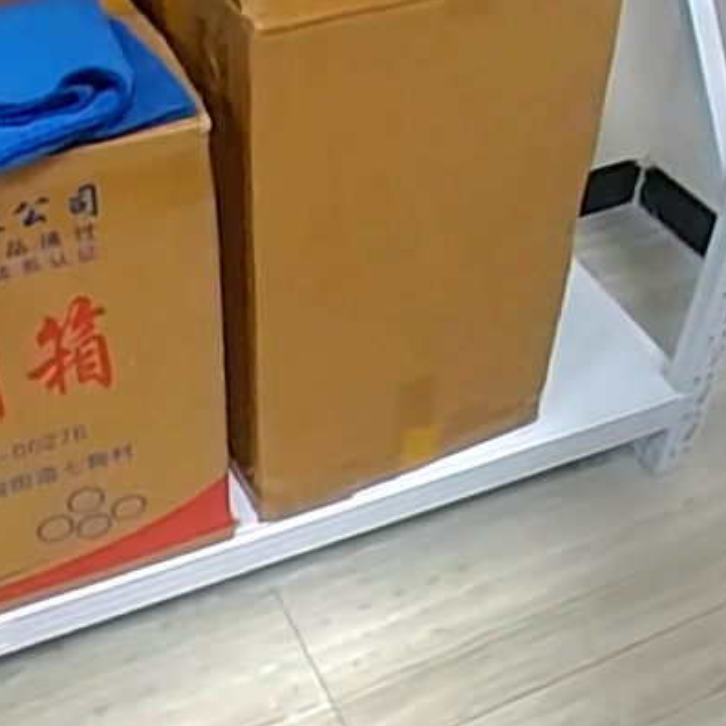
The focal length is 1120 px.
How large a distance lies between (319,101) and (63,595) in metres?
0.52

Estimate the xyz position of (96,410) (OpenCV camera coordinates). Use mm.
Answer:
(-212, 38, 882)

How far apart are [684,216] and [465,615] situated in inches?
33.27

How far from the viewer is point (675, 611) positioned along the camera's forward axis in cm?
123.7

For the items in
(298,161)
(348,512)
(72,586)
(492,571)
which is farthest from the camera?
(492,571)

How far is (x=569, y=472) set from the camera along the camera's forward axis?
133.8 centimetres

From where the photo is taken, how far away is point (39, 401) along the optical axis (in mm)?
850

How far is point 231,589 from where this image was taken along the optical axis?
3.940ft

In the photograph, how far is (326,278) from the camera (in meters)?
0.92

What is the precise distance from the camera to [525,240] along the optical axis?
0.99 m

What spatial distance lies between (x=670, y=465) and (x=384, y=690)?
0.45m

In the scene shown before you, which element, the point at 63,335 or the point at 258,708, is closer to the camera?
the point at 63,335

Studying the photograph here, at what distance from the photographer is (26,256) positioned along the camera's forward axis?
0.76m

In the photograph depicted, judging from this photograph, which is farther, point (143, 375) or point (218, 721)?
point (218, 721)

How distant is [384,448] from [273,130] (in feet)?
1.35

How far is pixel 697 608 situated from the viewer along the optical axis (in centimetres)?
124.3

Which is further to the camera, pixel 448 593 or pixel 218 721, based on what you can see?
pixel 448 593

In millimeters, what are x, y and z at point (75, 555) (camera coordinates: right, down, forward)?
(-254, 169, 992)

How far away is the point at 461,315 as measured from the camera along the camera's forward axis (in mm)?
1022

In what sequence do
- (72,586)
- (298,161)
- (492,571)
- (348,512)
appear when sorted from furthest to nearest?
1. (492,571)
2. (348,512)
3. (72,586)
4. (298,161)

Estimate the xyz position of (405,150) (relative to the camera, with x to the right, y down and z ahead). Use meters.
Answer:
(0.033, -0.165, 0.862)

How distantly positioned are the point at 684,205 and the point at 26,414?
1220 millimetres

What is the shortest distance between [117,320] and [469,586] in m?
0.57
